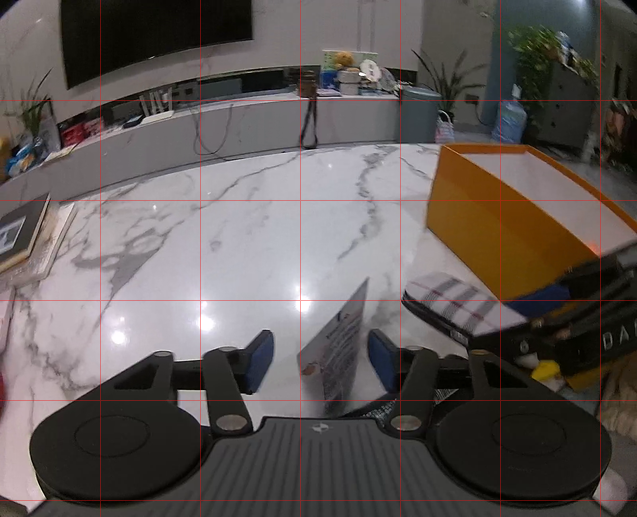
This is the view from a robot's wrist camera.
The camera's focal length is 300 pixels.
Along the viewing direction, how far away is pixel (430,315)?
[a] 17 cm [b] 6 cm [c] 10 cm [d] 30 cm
[a]
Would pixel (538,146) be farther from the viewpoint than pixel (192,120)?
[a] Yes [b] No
[a]
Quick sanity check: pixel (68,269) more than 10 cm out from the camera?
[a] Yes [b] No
[a]
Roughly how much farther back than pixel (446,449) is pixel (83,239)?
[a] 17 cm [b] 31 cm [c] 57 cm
[b]
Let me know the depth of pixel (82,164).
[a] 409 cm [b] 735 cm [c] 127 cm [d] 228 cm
[c]
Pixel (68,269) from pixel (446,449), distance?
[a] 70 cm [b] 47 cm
[b]
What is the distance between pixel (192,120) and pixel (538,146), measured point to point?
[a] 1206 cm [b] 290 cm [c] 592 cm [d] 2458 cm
[b]
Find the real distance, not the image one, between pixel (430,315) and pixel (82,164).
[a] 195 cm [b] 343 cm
[a]
